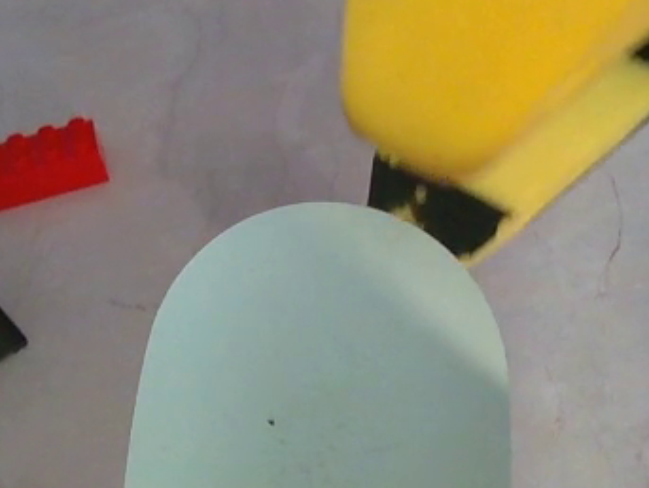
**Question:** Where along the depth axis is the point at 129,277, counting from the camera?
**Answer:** 33.8 cm.

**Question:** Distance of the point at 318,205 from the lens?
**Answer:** 8.2 cm.

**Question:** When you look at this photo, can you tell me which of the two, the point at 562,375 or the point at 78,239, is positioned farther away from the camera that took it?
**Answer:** The point at 78,239.

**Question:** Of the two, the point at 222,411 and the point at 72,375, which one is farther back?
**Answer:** The point at 72,375.

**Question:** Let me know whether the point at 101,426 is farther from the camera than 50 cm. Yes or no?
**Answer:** No.

